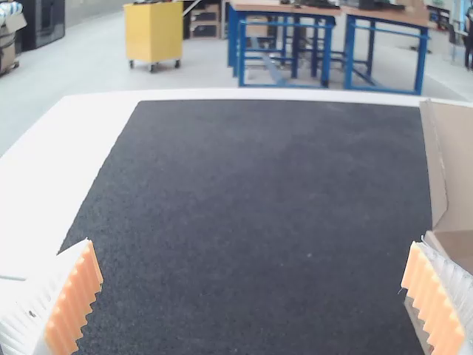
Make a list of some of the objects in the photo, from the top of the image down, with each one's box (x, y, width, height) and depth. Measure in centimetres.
yellow cabinet: [124, 1, 59, 71]; 464.0 cm
blue workbench: [342, 7, 87, 88]; 310.0 cm
cardboard box: [191, 10, 28, 12]; 701.6 cm
cardboard box: [191, 21, 29, 18]; 712.4 cm
cardboard box: [412, 100, 61, 254]; 34.8 cm
black mat: [63, 101, 368, 254]; 48.6 cm
cardboard box: [404, 297, 30, 58]; 34.7 cm

